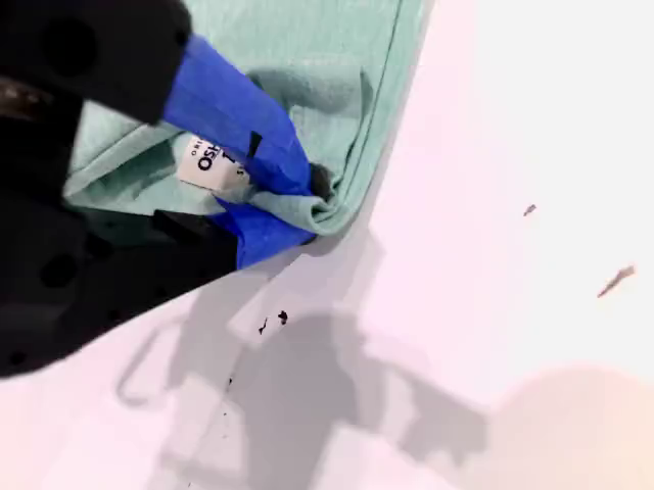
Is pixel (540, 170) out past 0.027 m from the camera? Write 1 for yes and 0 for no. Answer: 1
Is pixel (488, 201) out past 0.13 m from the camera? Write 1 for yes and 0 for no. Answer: 0
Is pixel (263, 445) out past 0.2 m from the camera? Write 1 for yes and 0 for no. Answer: 0
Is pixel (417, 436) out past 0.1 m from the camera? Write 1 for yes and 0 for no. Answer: 0
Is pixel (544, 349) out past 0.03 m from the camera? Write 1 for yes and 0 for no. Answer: 1
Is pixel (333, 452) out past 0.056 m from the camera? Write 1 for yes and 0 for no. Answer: 1
